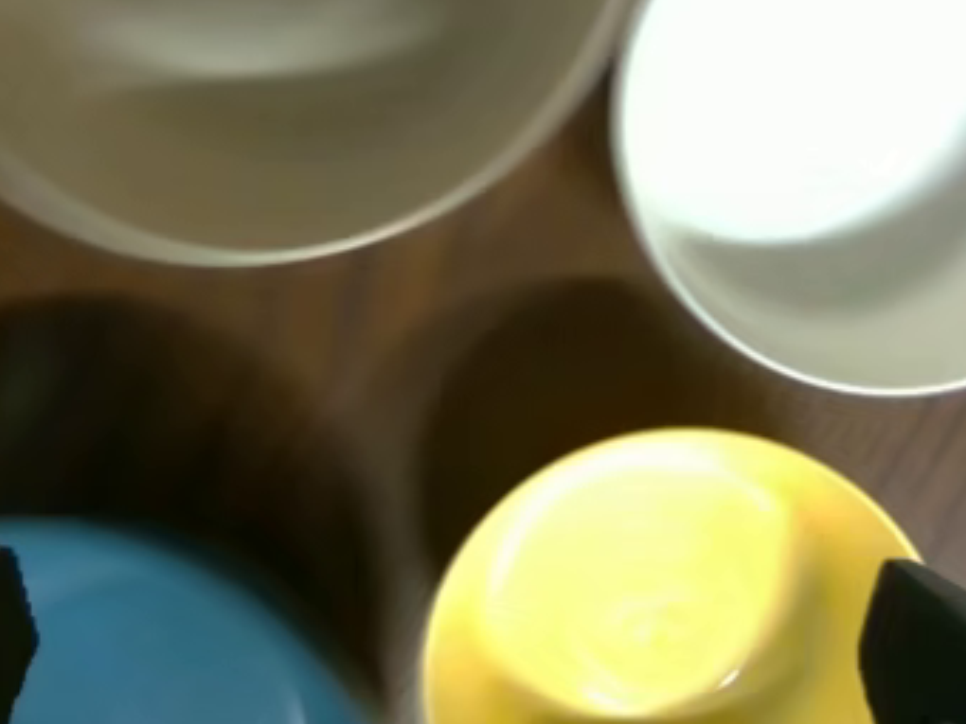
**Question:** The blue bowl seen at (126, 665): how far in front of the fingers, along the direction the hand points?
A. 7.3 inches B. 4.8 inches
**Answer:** B.

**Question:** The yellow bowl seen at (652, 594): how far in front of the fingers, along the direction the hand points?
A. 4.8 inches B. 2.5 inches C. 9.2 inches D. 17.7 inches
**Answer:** A.

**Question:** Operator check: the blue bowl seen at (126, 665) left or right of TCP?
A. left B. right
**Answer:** A.

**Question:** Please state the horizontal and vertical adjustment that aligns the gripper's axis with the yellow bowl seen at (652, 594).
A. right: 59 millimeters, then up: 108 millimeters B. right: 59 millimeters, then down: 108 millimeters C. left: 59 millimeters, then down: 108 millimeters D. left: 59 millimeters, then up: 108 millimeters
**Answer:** B.

